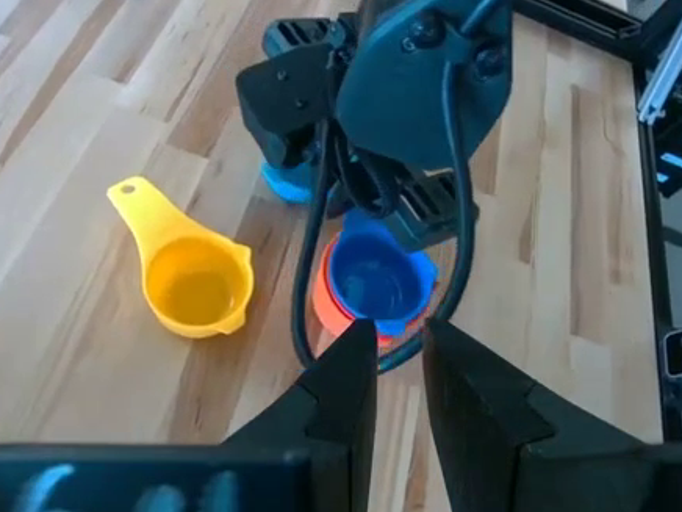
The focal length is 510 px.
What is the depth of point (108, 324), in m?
0.354
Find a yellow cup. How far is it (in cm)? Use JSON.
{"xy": [196, 268], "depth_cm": 38.0}
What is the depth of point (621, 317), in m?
0.490
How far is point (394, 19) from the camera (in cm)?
17.0
